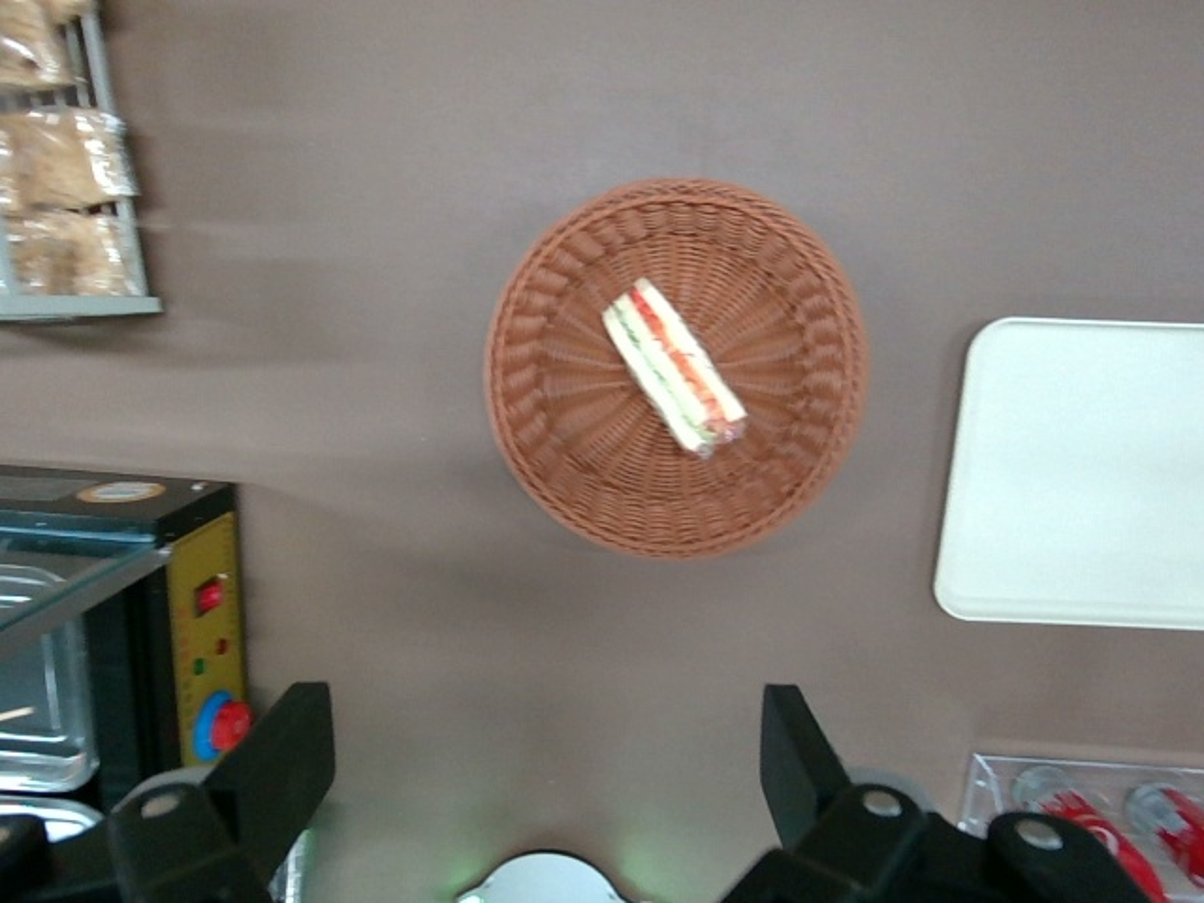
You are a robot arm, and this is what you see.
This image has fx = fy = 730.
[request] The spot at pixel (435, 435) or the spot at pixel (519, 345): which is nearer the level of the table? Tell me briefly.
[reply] The one that's lower is the spot at pixel (435, 435).
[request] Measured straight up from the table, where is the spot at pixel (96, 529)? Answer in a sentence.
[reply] Measured up from the table, the spot at pixel (96, 529) is at 4.9 inches.
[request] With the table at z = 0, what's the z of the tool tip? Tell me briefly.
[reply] The fingertips are 18.5 inches off the table.
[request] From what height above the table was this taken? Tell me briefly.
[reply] The lens's height over the table is 24.3 inches.
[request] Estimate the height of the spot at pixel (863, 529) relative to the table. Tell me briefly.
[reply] The spot at pixel (863, 529) is 0.0 inches above the table.
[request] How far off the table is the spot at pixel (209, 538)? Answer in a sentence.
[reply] Measured up from the table, the spot at pixel (209, 538) is at 2.1 inches.
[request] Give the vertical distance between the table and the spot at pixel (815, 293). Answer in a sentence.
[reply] Measured up from the table, the spot at pixel (815, 293) is at 1.7 inches.
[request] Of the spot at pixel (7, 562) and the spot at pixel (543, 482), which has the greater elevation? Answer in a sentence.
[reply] Of the spot at pixel (7, 562) and the spot at pixel (543, 482), the spot at pixel (7, 562) is higher.
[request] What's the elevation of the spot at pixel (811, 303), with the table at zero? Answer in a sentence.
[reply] Relative to the table, the height of the spot at pixel (811, 303) is 1.3 inches.
